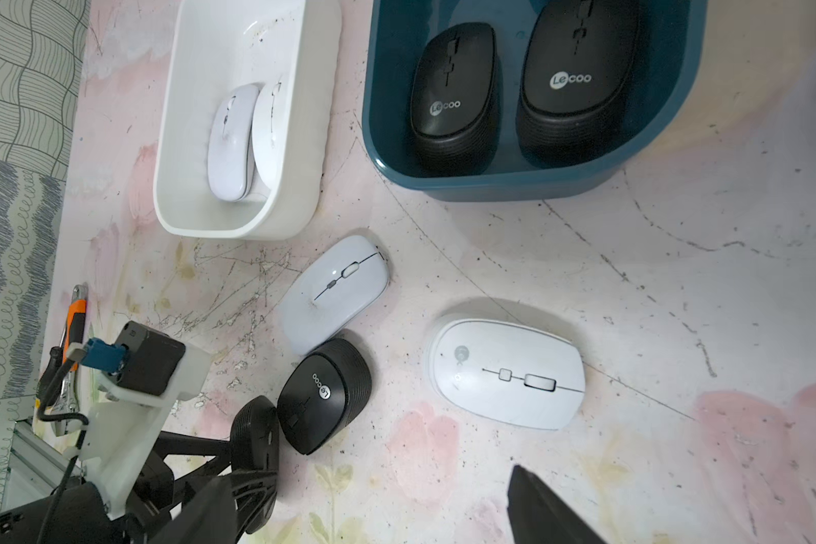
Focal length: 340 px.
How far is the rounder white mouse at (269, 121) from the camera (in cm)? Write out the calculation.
Real size ≈ 9.1 cm
Edges: (266, 185), (271, 81)
Size in pixels = √((271 - 266)² + (185 - 81)²) = 104 px
Depth = focal length · real size / size in pixels = 340 · 9.1 / 104 = 29.8 cm
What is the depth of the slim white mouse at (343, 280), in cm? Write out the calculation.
Real size ≈ 10.5 cm
Edges: (283, 331), (378, 252)
Size in pixels = √((378 - 283)² + (331 - 252)²) = 124 px
Depth = focal length · real size / size in pixels = 340 · 10.5 / 124 = 28.8 cm
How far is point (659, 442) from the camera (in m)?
0.191
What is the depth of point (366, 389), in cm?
26.7
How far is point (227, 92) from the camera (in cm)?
37.5
